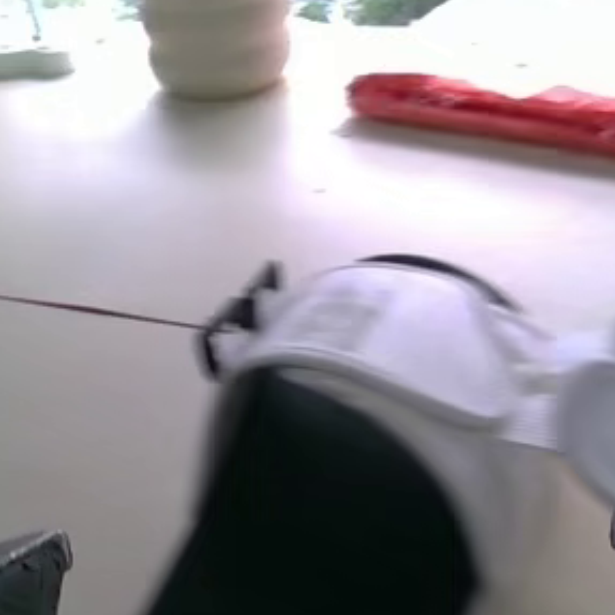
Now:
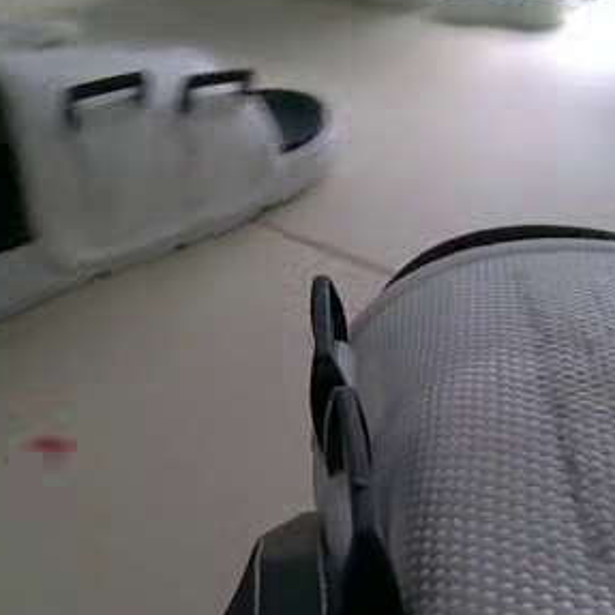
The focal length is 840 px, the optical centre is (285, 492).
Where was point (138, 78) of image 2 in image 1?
out of view
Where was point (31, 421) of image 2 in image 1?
out of view
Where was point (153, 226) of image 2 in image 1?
out of view
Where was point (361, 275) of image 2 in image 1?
out of view
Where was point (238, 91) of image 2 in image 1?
out of view
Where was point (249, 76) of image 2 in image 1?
out of view
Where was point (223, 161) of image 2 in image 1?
out of view
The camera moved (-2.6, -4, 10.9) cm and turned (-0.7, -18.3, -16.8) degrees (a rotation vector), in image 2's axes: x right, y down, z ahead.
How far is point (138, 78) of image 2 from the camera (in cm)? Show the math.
Same point in image 1: out of view, so can't triangulate
Depth by eye ≈ 26.7 cm
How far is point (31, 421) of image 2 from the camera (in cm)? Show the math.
Same point in image 1: out of view, so can't triangulate
Depth by eye ≈ 22.4 cm
